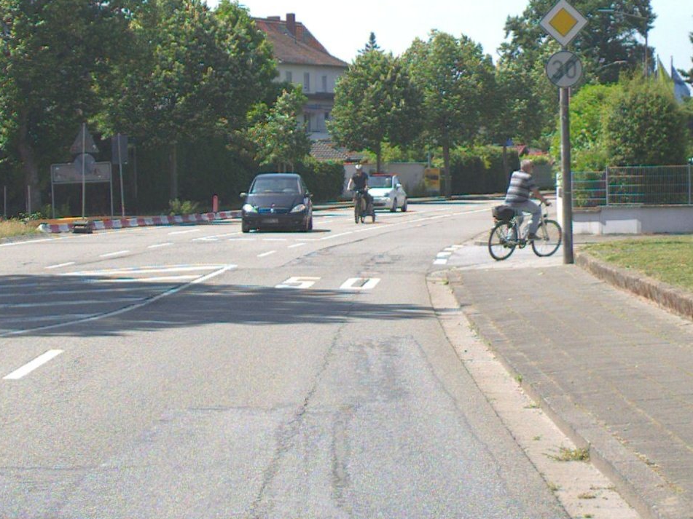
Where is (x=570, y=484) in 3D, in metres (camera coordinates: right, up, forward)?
(1.10, -1.10, 12.34)

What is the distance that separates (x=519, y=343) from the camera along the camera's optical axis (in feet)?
72.8

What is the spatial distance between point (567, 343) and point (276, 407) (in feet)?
18.3

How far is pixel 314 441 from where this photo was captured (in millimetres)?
14320

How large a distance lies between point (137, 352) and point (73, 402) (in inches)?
183

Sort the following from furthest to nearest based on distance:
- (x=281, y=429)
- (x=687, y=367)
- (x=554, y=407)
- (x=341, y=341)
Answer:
(x=341, y=341), (x=687, y=367), (x=554, y=407), (x=281, y=429)

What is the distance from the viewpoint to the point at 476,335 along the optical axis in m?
24.6

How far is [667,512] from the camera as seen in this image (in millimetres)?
10762

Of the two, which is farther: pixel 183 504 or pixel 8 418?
pixel 8 418

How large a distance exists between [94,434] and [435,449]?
207 cm

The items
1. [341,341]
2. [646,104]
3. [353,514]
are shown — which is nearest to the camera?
[353,514]

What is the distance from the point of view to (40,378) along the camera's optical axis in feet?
61.5

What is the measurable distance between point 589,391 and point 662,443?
10.5 ft

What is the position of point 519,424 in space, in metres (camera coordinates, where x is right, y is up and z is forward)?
(1.07, -1.01, 15.54)

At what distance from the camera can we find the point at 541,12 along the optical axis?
39.5 metres

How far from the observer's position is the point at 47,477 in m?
12.4

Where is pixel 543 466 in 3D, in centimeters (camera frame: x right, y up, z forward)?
(103, -108, 1315)

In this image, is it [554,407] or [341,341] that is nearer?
[554,407]

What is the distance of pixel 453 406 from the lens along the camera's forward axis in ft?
54.4

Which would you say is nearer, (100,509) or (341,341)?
(100,509)

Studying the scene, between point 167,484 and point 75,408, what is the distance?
414 cm

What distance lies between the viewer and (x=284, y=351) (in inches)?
849

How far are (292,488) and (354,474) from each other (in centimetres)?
80
